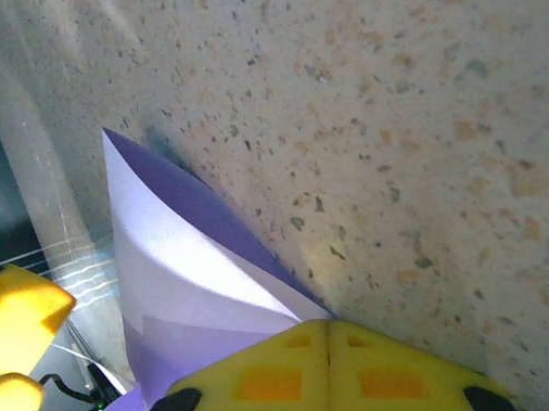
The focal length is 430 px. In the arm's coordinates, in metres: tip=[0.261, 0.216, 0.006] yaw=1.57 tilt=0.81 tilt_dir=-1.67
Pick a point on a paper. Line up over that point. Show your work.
Paper: at (182, 267)
Going straight down, the gripper lands at: (335, 339)
Gap right in the picture ≈ -0.049 m
Gap up in the picture ≈ 0.001 m
Picture right, in the arm's axes = (cos(yaw), sin(yaw)) = (cos(1.57), sin(1.57)) = (0.001, 1.000)
Picture up, in the arm's axes = (-sin(yaw), cos(yaw)) = (-1.000, 0.001)
Move = gap right × picture right + gap up × picture up = -0.049 × (0.001, 1.000) + 0.001 × (-1.000, 0.001) = (-0.001, -0.049) m
Target = tip + move = (0.261, 0.216) + (-0.001, -0.049) = (0.260, 0.167) m
Length of the move = √((-0.001)² + (-0.049)²) = 0.049 m
Lined up before the move (within 0.02 m)? 0.049 ≥ 0.02, so no
